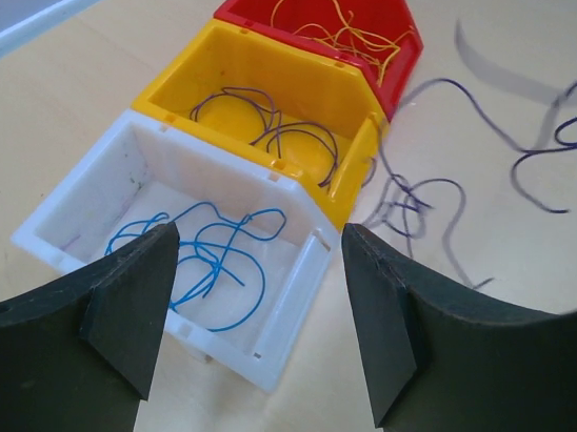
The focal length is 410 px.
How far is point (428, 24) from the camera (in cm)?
48.8
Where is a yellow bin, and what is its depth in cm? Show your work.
Position in the image: (311, 87)
Edge pixels: (182, 52), (368, 161)
Apparent span = sqrt((368 - 182)^2 + (161 - 52)^2) = 216 px
Physical span ≈ 17.5 cm
Distance = focal length * physical span / apparent span = 410 * 17.5 / 216 = 33.2 cm
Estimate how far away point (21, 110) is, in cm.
39.3
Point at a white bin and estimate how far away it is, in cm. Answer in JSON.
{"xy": [144, 168], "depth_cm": 33.7}
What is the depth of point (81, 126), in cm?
38.7
